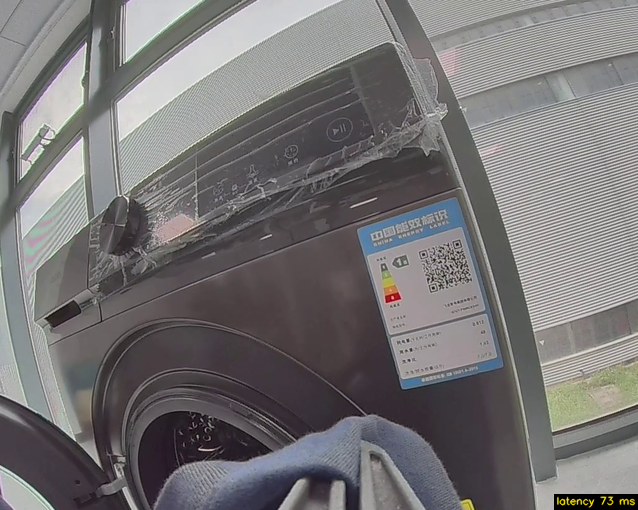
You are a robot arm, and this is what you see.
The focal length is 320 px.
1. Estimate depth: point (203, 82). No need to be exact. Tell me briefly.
51 in, roughly.
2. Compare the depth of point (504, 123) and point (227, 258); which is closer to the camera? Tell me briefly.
Point (227, 258), by the look of it.
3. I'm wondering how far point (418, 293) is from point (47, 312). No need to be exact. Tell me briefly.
Roughly 19 in in a straight line.
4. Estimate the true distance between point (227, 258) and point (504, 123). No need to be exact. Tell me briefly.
Straight line: 37 in.
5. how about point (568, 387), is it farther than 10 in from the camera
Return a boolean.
True
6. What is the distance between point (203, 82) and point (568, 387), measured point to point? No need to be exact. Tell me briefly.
Roughly 70 in.
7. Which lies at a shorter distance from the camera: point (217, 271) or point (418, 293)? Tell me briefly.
Looks like point (418, 293).
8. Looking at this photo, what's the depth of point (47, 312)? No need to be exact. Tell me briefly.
Maybe 15 in.
